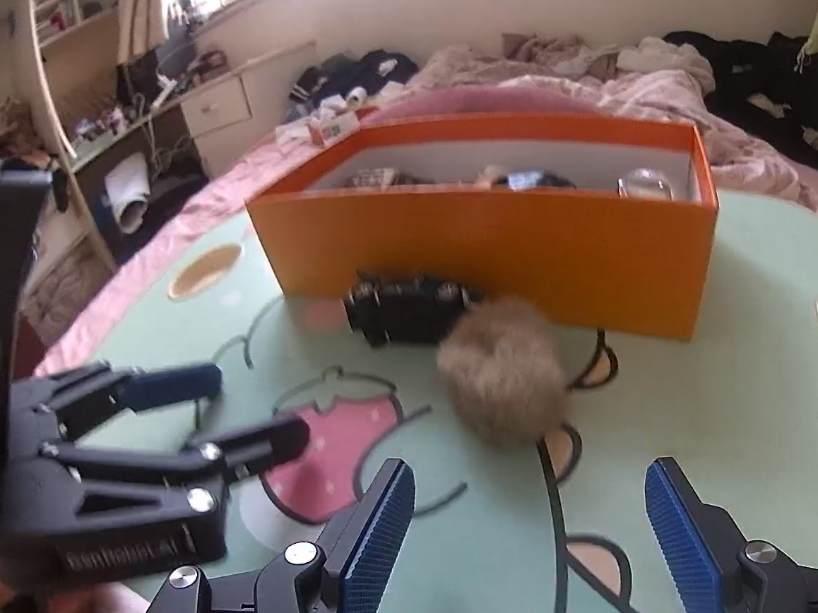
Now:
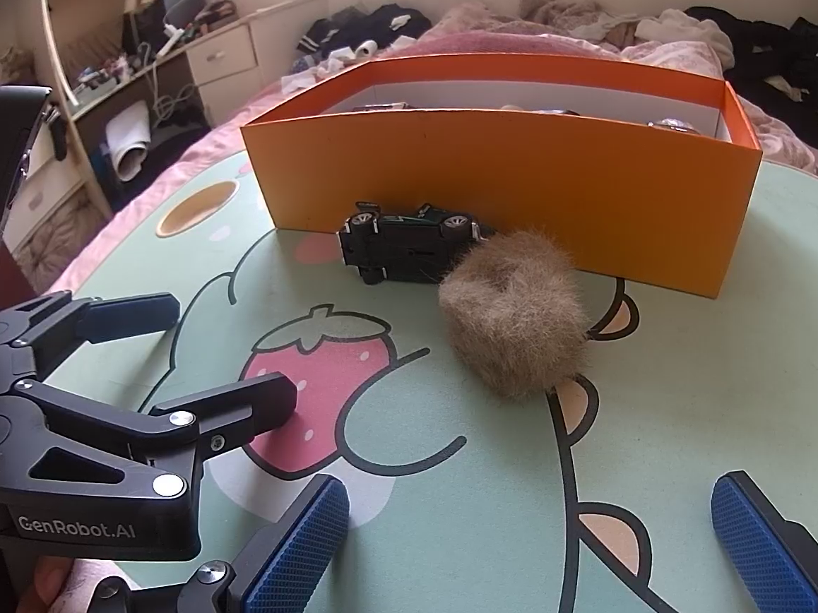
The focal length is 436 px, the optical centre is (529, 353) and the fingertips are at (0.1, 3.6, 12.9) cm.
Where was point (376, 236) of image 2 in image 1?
[378, 306]
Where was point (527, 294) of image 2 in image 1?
[512, 358]
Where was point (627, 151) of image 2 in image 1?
[597, 218]
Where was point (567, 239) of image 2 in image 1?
[549, 298]
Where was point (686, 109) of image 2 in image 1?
[658, 158]
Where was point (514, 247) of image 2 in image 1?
[499, 314]
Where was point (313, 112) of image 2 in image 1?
[311, 184]
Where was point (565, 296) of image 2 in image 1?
[545, 357]
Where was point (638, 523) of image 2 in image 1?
[618, 550]
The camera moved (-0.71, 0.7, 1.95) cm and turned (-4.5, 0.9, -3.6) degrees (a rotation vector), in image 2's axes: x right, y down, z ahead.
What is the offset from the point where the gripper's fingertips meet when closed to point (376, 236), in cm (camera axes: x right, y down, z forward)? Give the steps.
Match in image 1: (378, 306)
Lens distortion: too large to triangulate
Depth by eye: about 16.1 cm
Right of the camera: about -6.0 cm
Down from the camera: about -4.6 cm
Offset = (right, down, depth) - fingertips = (-6.0, -4.6, 16.1) - (0.1, 3.6, 12.9) = (-6.1, -8.2, 3.2) cm
If I closed now, would that point be between the fingertips? no
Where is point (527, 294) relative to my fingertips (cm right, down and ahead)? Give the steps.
Match in image 1: (512, 358)
Lens distortion: small
Without the rotation = (512, 358) rotated by (4.5, -0.9, 3.6) degrees = (506, 322)
Disparity in y = 322 - 294 = 28 px
Pixels from centre = 322 - 353 = -31 px
Depth = (focal length * move down - pixels from centre * move ahead) / disparity = (436 * 0.7 - (-31) * 1.95) / 28 = (305.2 - (-60.45)) / 28 = 365.65 / 28 = 13.1 cm
Right of the camera = (x - centre x) * depth / focal length = (527 - 529) * 13.1 / 436 = -0.1 cm
Down from the camera = (y - centre y) * depth / focal length = (294 - 353) * 13.1 / 436 = -1.8 cm
Offset = (right, down, depth) - fingertips = (-0.1, -1.8, 13.1) - (0.1, 3.6, 12.9) = (-0.2, -5.4, 0.2) cm
If I closed now, would that point be between the fingertips? no
